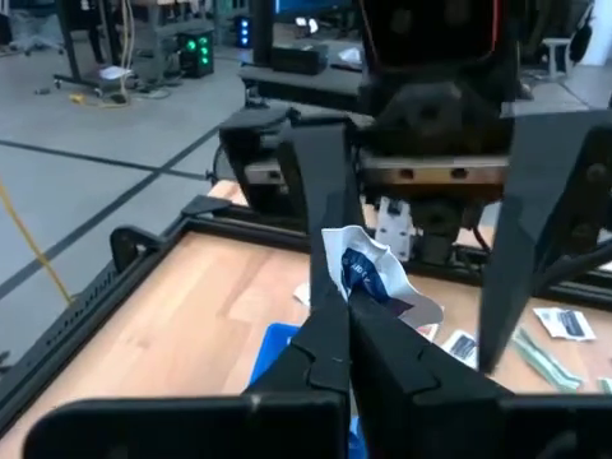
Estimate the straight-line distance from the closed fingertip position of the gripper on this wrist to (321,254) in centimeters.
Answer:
3.1

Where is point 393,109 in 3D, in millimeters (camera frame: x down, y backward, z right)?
(-47, -163, 34)

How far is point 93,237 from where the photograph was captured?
2.087m

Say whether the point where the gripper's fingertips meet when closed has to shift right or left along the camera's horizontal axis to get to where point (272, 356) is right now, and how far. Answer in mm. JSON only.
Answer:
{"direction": "left", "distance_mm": 42}

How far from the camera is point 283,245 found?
60.9cm

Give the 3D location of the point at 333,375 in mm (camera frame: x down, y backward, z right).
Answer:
(22, -63, 4)

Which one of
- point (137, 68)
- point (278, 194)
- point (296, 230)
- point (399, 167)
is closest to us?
point (399, 167)

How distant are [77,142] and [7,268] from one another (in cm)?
153.4

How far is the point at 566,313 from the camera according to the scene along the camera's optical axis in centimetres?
52.5

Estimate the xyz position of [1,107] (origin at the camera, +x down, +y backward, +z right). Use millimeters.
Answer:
(-1049, -3522, -2619)

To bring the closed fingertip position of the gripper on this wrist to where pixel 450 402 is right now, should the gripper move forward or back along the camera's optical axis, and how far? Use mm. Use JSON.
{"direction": "back", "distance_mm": 62}

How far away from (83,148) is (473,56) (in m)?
3.307

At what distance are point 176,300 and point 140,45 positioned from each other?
15.855 feet

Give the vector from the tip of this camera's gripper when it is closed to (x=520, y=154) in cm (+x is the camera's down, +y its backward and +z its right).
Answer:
(-4.4, -2.1, 5.8)

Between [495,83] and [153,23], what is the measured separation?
5.101 m

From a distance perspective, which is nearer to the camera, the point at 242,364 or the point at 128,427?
the point at 128,427

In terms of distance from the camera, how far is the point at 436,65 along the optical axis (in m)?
0.159

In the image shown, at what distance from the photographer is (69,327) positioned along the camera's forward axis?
1.429 feet

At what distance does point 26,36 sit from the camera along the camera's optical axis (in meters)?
5.196

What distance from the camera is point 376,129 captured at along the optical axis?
16.8 centimetres

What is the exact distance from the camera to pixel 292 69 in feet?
3.158

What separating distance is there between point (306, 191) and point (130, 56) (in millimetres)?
5086

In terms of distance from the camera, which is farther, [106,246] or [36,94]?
[36,94]

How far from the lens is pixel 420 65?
0.160m

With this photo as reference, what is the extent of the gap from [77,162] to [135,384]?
2821 mm

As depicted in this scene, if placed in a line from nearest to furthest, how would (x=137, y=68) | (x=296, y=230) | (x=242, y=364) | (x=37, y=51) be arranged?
(x=242, y=364)
(x=296, y=230)
(x=137, y=68)
(x=37, y=51)
